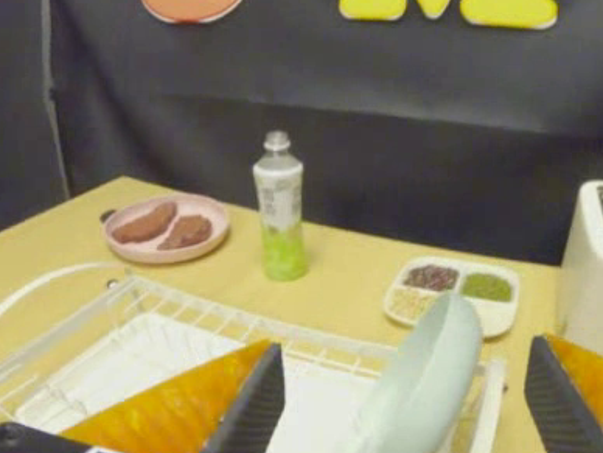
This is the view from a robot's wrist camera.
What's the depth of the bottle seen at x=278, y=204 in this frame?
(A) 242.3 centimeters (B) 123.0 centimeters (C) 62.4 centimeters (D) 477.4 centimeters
C
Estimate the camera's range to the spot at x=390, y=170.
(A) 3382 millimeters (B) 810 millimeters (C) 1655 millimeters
B
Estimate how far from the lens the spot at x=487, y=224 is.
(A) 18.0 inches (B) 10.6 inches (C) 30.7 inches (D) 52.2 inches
C
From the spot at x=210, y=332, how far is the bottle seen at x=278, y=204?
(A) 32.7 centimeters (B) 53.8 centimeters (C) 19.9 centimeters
C
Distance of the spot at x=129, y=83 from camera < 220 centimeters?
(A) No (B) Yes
B
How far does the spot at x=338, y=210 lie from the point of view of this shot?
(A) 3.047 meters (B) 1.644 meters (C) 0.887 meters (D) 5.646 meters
C
